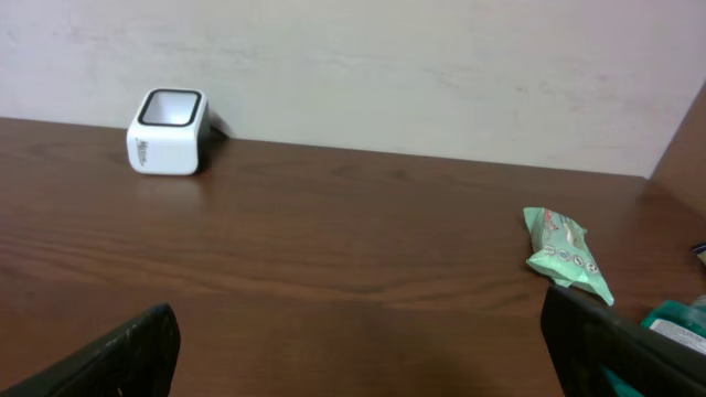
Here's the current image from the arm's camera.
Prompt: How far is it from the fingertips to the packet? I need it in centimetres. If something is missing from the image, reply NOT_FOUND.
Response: About 34.9 cm

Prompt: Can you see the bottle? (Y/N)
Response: Y

